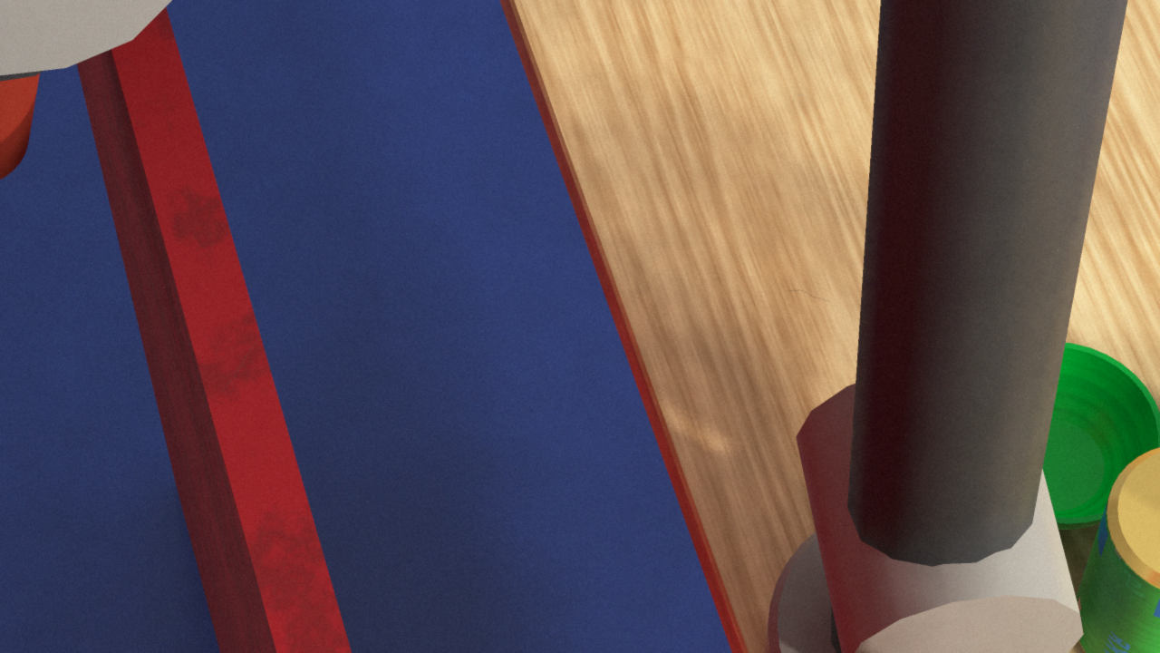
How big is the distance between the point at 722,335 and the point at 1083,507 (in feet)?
0.632

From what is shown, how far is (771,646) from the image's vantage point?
1.372 m

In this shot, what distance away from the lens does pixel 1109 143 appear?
1.548 metres

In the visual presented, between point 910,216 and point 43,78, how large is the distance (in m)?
1.534

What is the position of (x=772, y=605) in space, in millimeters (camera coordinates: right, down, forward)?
(87, 126, 1381)

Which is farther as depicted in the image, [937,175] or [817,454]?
[817,454]

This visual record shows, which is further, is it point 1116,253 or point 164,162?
point 1116,253

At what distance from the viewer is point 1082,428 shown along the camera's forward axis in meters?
1.460

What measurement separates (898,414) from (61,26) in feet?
1.300

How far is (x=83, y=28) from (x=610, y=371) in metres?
1.457

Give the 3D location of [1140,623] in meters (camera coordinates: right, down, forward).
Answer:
(0.245, 0.130, 1.338)

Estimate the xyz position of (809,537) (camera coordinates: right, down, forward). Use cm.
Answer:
(10.5, 9.6, 140.0)

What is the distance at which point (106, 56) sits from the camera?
3.433ft

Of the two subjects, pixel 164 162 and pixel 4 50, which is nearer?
pixel 4 50

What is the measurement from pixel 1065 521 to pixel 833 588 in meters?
0.172

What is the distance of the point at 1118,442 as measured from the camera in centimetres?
144.9

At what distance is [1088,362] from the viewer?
144.8 cm

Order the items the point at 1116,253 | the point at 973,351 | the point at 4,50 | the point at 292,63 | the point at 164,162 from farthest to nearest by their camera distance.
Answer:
the point at 292,63 → the point at 1116,253 → the point at 973,351 → the point at 164,162 → the point at 4,50

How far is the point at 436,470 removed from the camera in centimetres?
227.3

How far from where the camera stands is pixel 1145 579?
4.287 feet

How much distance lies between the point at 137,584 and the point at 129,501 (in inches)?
2.71

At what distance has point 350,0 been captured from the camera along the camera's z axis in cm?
249.2

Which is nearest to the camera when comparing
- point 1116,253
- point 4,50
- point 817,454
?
point 4,50
